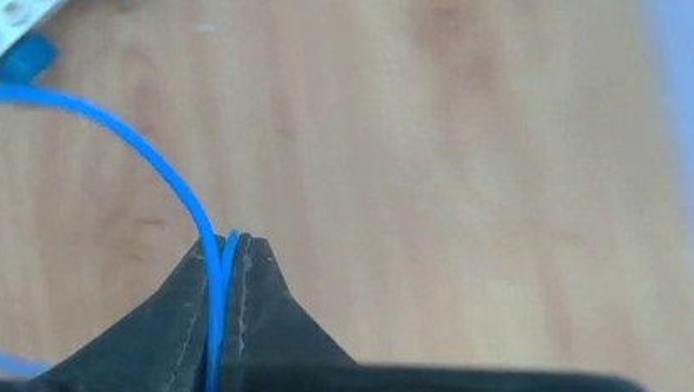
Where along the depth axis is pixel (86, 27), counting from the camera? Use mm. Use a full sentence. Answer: Looking through the camera, pixel (86, 27) is about 304 millimeters away.
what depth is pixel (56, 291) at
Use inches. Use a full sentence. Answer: Seen from the camera, pixel (56, 291) lies at a depth of 11.3 inches.
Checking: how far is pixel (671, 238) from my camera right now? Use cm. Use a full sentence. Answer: Pixel (671, 238) is at a depth of 46.4 centimeters.
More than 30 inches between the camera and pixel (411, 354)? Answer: No
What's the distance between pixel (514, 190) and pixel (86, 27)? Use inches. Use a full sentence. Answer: The straight-line distance between pixel (514, 190) and pixel (86, 27) is 9.5 inches.
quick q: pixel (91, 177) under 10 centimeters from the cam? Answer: No
